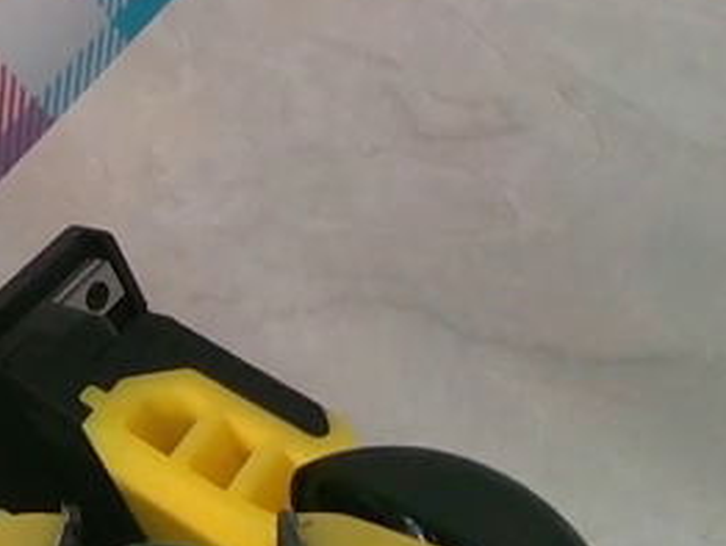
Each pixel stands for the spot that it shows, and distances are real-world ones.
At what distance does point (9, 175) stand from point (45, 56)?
114 millimetres

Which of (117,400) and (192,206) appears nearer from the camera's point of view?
(117,400)

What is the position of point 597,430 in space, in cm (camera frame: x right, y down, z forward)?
(9.3, 6.4, 48.0)

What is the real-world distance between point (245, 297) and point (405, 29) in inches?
7.75

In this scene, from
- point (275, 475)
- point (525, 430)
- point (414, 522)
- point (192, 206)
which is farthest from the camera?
point (192, 206)

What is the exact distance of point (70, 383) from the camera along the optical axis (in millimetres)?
176

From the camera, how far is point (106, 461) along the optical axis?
0.170 m

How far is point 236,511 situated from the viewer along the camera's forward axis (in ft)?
0.535

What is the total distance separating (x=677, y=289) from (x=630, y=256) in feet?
0.088

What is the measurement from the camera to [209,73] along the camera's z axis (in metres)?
0.717

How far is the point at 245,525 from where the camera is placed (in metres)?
0.162

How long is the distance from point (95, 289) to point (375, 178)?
0.405 meters

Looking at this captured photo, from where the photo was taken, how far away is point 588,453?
0.476 m

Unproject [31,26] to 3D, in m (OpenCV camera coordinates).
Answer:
(-0.247, -0.184, 0.780)

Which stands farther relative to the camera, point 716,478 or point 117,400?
point 716,478

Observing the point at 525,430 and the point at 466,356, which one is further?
the point at 466,356

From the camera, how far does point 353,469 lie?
14.7 cm

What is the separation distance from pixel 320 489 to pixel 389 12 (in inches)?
22.15

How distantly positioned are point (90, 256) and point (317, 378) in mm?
341

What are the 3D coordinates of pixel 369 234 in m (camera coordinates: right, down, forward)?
(0.002, -0.021, 0.584)

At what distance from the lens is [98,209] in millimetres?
682

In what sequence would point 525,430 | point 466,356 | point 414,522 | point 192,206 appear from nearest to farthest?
1. point 414,522
2. point 525,430
3. point 466,356
4. point 192,206

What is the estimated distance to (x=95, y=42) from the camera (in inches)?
32.49
